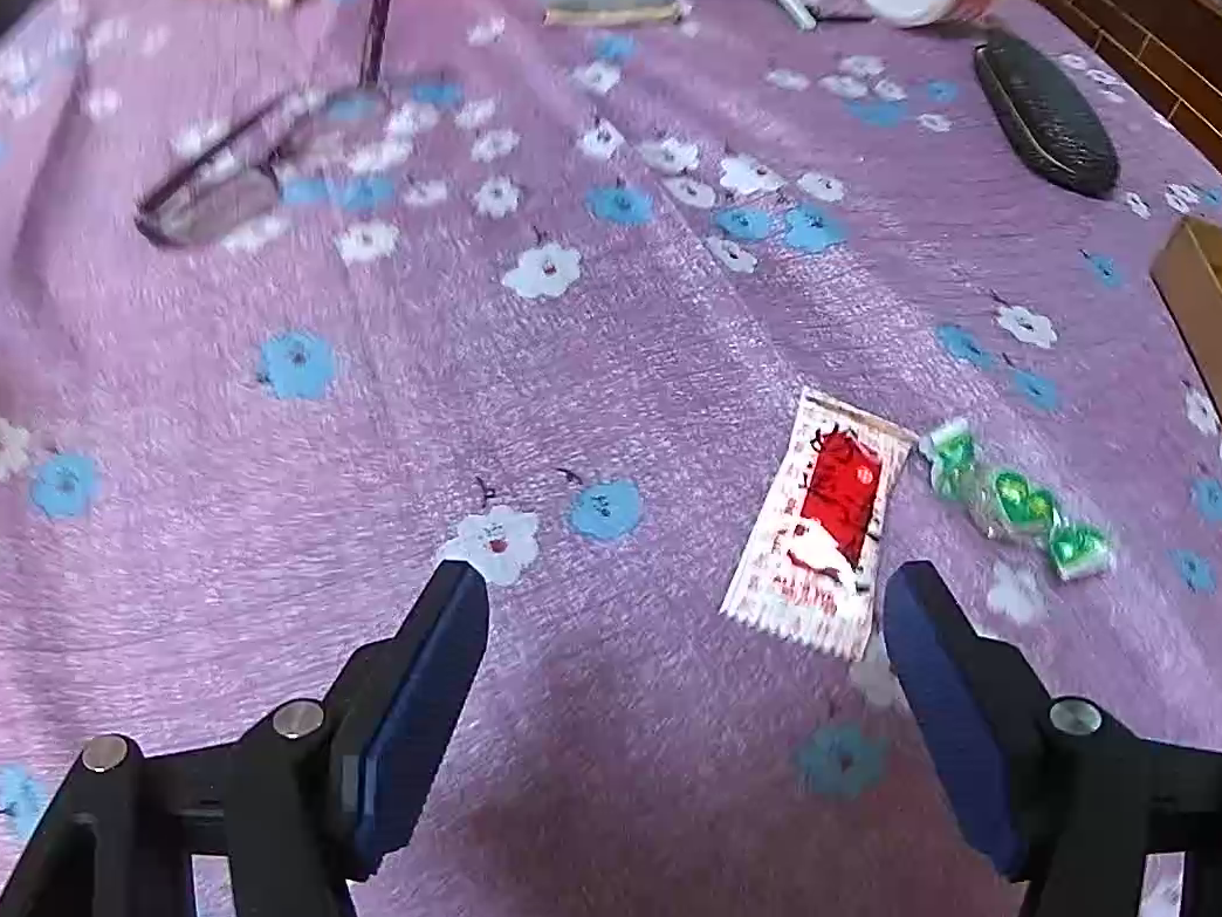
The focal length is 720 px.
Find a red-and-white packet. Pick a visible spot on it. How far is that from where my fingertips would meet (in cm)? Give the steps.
Where the fingertips would meet: at (685, 570), depth ≈ 13.1 cm
Red-and-white packet: at (811, 553), depth ≈ 19.3 cm
Forward = object depth - fingertip depth = 19.3 - 13.1 = 6.2 cm
Right of the fingertips ≈ 3.5 cm
Down from the fingertips ≈ 1.2 cm
Total distance = √(forward² + right² + down²) = √(6.2² + 3.5² + 1.2²) = 7.2 cm
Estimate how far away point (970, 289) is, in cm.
27.8
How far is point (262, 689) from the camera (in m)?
0.140
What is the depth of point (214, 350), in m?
0.193
